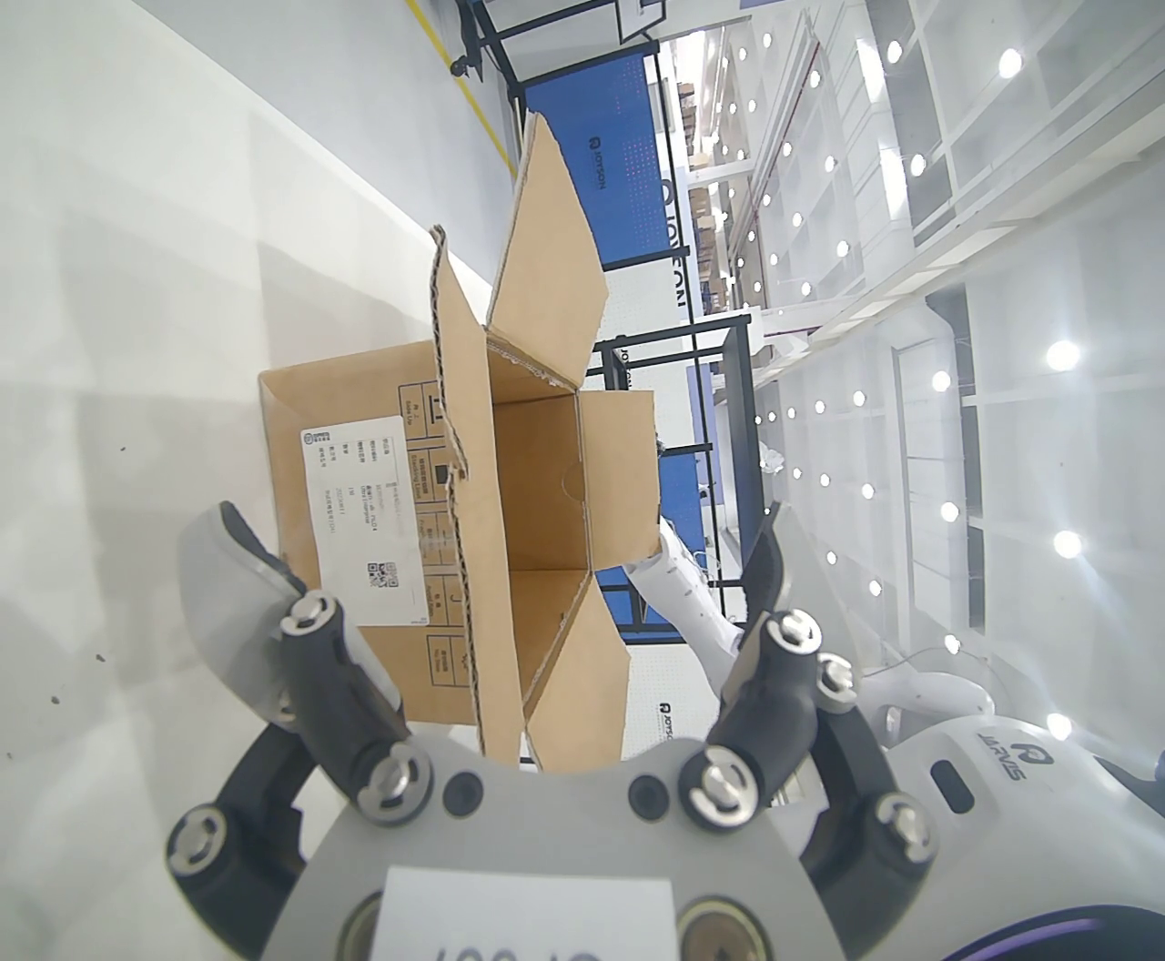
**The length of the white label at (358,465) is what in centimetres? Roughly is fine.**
13 cm

